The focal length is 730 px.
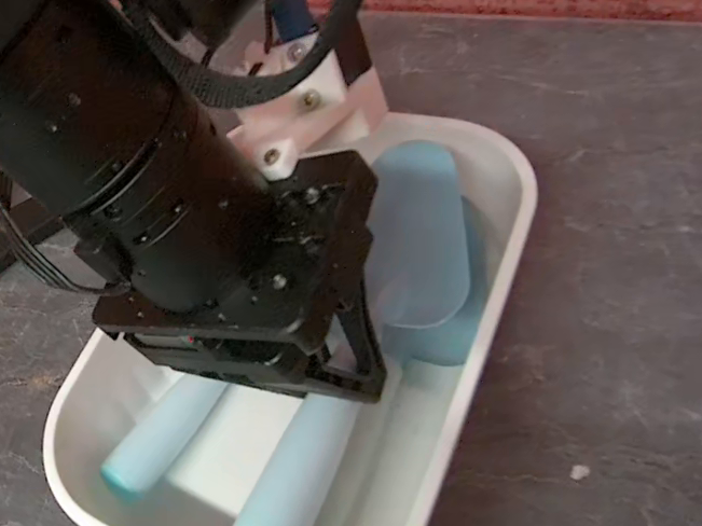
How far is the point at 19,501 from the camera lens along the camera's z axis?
1.171 feet

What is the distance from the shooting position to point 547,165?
0.47 meters

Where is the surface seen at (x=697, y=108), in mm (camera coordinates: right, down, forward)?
(168, -76, 477)

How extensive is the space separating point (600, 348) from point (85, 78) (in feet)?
0.92

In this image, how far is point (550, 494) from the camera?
1.146 ft

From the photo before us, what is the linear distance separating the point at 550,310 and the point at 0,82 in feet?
0.99

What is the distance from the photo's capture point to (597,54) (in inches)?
20.25

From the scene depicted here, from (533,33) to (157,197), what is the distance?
1.244ft

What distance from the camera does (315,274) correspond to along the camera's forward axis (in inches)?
9.25

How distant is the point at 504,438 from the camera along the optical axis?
1.201 feet

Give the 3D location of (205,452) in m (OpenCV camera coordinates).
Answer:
(-0.073, 0.089, 0.365)

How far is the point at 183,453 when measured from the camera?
1.199 feet

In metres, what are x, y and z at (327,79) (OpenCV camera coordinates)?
(-0.012, -0.066, 0.296)

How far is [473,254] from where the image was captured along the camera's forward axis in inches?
15.33

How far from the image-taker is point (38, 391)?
1.309ft

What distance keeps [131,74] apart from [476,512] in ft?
0.78
